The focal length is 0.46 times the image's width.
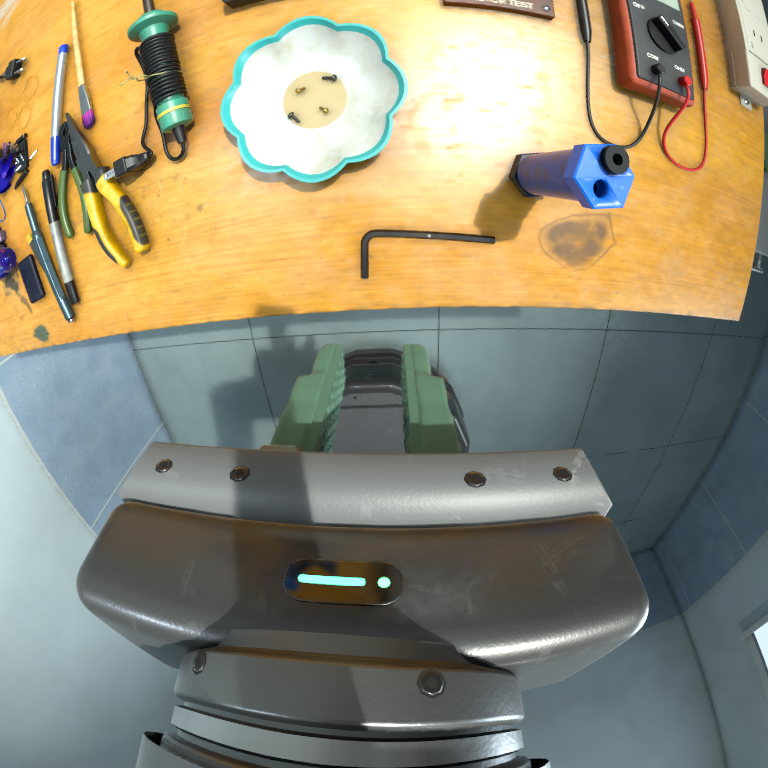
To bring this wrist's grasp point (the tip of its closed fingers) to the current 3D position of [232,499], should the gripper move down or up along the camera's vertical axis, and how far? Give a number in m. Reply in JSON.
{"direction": "down", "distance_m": 0.033}

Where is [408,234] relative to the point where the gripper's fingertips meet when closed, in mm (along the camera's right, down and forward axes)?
(22, -93, 65)

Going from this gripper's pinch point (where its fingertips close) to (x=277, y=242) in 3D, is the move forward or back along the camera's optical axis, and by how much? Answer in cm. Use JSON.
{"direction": "forward", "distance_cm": 7.3}

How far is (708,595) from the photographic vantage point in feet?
3.905

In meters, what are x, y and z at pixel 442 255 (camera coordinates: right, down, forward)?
(0.042, -0.092, 0.240)

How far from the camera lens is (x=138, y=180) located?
0.203 metres

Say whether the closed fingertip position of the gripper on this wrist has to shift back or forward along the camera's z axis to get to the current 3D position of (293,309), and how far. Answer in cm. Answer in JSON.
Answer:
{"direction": "forward", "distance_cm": 10.1}

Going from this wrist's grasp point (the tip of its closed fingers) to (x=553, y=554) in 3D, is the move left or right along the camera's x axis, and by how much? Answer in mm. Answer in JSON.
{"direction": "right", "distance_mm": 35}

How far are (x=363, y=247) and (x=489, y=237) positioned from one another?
0.089 metres

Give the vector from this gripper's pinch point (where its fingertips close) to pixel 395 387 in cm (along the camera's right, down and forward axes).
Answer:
(3.4, 1.9, 73.3)

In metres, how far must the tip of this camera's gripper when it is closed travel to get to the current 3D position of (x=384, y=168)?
0.143

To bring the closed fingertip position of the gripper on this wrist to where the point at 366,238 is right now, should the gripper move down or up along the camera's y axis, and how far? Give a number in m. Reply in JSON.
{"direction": "up", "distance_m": 0.091}

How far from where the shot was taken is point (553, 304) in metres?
0.256

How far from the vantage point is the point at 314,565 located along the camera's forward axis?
0.052m

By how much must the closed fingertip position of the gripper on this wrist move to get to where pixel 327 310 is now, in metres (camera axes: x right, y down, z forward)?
(-0.038, -0.047, 0.102)

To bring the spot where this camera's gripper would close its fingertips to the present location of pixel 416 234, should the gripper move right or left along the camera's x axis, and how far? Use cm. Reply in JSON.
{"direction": "right", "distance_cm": 2.7}

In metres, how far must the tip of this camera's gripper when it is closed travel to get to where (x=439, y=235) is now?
0.121

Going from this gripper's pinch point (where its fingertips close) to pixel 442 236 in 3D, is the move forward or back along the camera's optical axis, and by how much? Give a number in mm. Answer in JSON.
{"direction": "forward", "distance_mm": 65}
